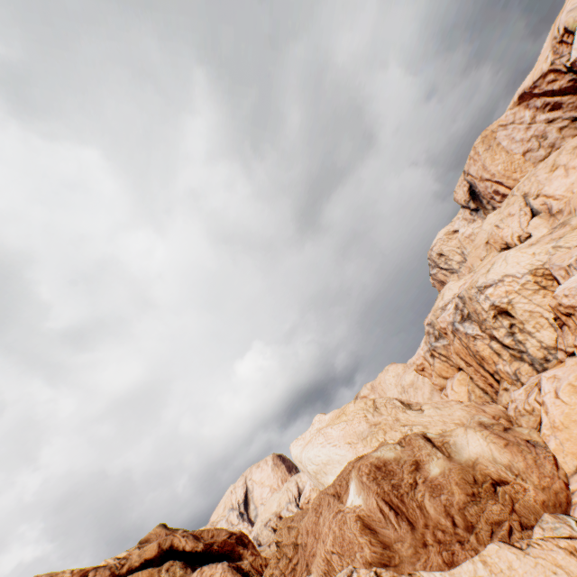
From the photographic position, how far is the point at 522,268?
3384cm

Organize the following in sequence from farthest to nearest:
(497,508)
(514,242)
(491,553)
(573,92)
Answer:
1. (573,92)
2. (514,242)
3. (497,508)
4. (491,553)

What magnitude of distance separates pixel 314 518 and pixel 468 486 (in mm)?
11367

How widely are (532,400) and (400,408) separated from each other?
1174 centimetres

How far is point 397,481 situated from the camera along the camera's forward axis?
2069cm

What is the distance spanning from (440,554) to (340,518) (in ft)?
19.8

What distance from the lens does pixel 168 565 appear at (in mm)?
26812

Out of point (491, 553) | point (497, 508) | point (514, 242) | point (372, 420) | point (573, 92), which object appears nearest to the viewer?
point (491, 553)

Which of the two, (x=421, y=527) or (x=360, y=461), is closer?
(x=421, y=527)

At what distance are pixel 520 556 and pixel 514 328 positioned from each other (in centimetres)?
2530

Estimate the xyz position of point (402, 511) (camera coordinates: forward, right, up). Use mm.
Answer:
(18859, 7455, -14587)

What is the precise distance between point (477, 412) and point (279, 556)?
23.1 meters

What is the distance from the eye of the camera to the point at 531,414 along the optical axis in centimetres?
2584

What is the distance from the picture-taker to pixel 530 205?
45.1m

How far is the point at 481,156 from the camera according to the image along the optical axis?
79.1 metres

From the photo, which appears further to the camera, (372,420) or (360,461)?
(372,420)

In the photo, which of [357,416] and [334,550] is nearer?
[334,550]

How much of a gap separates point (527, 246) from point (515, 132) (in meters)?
53.4

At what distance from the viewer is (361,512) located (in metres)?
19.2

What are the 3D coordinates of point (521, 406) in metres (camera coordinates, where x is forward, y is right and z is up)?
(26.92, 21.75, -10.98)

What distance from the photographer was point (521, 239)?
153ft

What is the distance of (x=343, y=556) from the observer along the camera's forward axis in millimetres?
18234

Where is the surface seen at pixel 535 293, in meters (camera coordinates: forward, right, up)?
(32.56, 27.83, -0.56)
